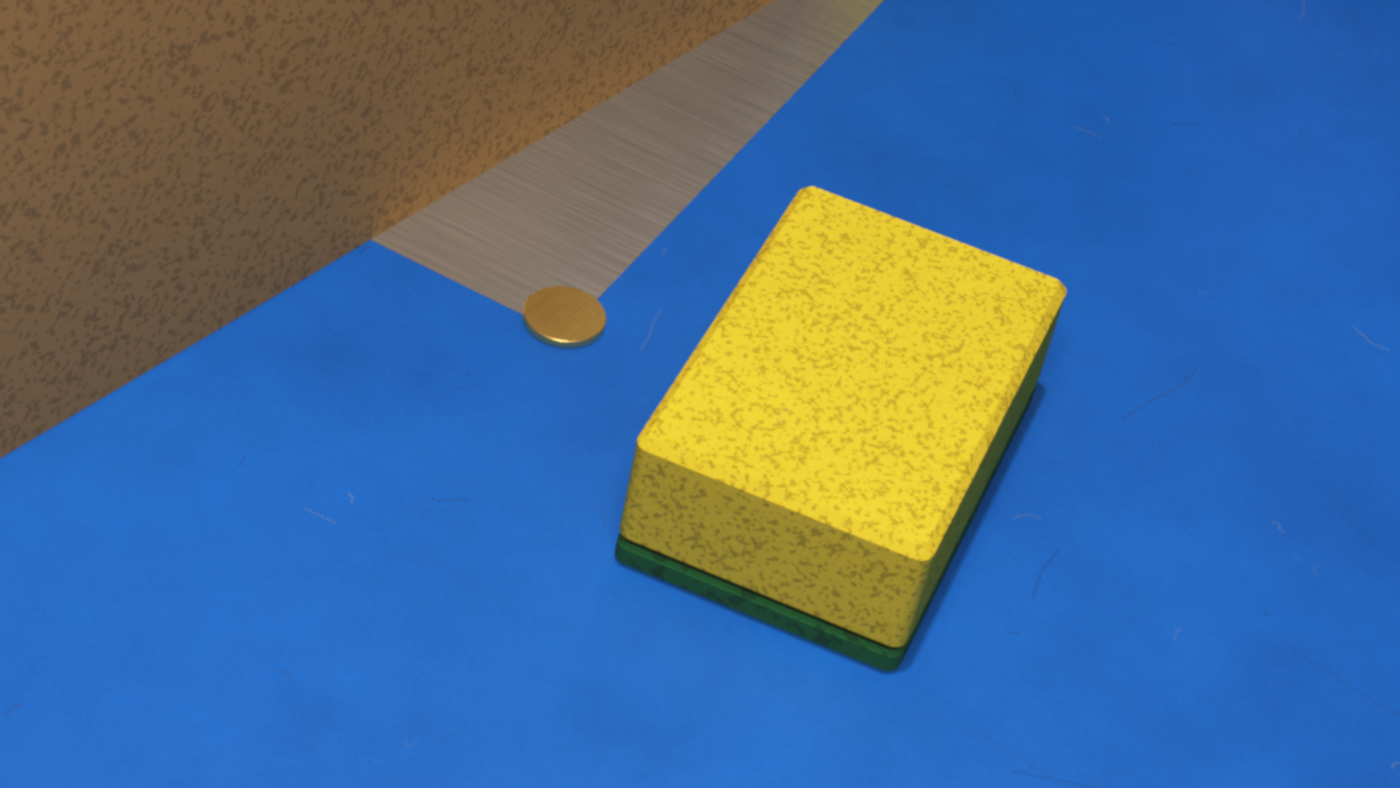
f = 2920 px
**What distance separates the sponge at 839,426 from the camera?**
It's 22.5 in away.

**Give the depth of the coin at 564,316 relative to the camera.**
Estimated at 24.9 in.

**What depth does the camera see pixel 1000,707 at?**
That's 22.5 in.

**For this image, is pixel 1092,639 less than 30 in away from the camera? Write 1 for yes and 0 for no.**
1

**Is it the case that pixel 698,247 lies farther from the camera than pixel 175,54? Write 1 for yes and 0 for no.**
1

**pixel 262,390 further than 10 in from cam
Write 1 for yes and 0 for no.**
1

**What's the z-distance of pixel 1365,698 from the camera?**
I'd say 23.2 in.

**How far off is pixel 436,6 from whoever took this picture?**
Looks like 24.1 in.

